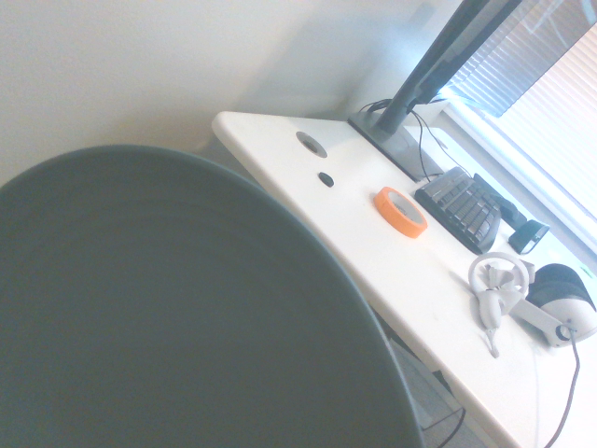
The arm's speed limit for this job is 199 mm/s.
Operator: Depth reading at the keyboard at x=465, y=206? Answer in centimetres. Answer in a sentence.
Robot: The keyboard at x=465, y=206 lies at roughly 127.1 centimeters from the camera.
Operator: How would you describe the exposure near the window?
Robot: The area near the window is very bright and looks washed out.
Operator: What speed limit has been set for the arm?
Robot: The arm's speed limit is 199 mm/s.
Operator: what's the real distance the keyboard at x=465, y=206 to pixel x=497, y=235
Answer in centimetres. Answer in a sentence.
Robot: The real-world distance between the keyboard at x=465, y=206 and pixel x=497, y=235 is approximately 18.8 centimeters.
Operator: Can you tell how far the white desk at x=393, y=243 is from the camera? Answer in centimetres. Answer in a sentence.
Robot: The white desk at x=393, y=243 lies at roughly 90.3 centimeters from the camera.
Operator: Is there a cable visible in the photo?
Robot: Yes, there is.
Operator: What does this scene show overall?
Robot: A white desk stands by a pale wall and a window with blinds, seen at a tilt. On it are a monitor stand, a dark keyboard, an orange roll of tape and a white VR headset with a controller. A large, dark, rounded object fills the lower left of the view.
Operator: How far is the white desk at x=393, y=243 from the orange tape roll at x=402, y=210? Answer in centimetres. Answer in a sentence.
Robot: Measured point to point, the white desk at x=393, y=243 and the orange tape roll at x=402, y=210 are 13.8 centimeters apart.
